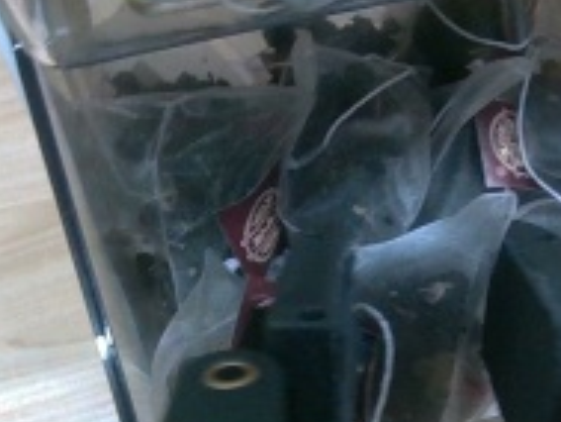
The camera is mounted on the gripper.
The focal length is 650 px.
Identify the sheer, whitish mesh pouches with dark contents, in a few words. Mesh tea bags
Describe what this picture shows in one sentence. A dark gripper reaches into a clear container filled with translucent mesh tea bags that have strings and dark red tags, on a light wood-grain surface.
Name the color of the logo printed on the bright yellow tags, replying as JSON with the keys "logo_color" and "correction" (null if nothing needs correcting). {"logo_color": "pale gold or cream", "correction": "The tags are dark red, not bright yellow."}
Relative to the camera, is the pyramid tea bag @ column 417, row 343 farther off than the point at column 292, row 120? no
